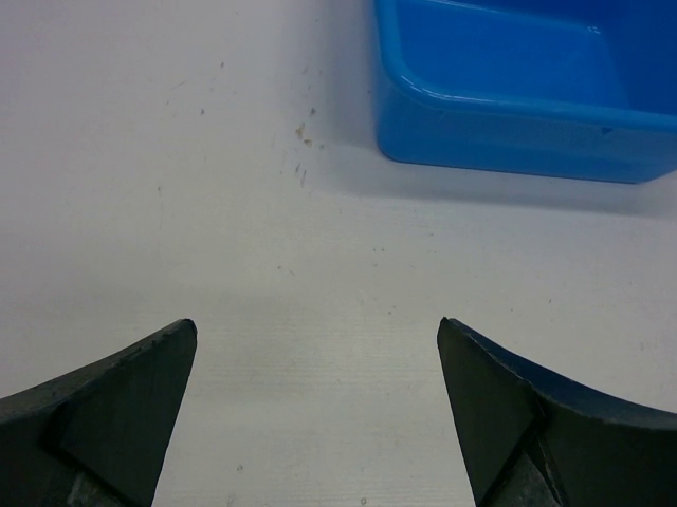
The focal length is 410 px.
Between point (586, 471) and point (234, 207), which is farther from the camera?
point (234, 207)

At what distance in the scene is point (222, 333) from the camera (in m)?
0.320

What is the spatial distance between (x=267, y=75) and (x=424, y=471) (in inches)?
15.45

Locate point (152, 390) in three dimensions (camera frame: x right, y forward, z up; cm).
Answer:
(-5.3, 11.2, -3.7)

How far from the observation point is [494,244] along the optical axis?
1.317 ft

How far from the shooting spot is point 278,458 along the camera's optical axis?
29.7 centimetres

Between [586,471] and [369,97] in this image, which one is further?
[369,97]

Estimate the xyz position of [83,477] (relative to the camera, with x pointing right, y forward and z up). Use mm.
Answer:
(-53, 82, -44)

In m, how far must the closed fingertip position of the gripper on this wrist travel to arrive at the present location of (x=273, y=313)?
0.194

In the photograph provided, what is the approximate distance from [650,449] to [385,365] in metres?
0.293

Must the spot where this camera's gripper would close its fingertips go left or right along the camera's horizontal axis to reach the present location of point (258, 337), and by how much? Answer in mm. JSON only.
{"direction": "left", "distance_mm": 60}

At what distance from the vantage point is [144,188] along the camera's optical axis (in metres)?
0.350

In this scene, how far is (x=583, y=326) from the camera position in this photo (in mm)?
389

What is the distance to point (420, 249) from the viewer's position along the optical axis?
1.255 ft

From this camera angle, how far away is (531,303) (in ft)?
1.268

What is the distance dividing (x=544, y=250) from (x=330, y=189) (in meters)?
0.222

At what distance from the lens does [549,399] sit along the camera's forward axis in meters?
0.079

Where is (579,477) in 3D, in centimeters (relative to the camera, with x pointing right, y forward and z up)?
(3.8, 6.6, -3.6)

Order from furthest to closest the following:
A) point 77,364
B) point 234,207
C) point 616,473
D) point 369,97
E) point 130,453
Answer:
point 369,97 > point 234,207 > point 77,364 > point 130,453 > point 616,473

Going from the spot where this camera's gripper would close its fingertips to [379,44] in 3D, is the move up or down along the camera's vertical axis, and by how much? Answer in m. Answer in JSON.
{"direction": "up", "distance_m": 0.182}

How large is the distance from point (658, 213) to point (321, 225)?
38.9 centimetres

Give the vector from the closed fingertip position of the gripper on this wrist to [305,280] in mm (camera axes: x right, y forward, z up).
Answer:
(-26, 201, 4)

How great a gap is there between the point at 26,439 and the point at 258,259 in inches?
11.17

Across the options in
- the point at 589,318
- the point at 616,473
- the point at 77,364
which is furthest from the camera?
the point at 589,318

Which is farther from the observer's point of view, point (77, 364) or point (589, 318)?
point (589, 318)

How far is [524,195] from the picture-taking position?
0.431 meters

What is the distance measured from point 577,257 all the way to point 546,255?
36 millimetres
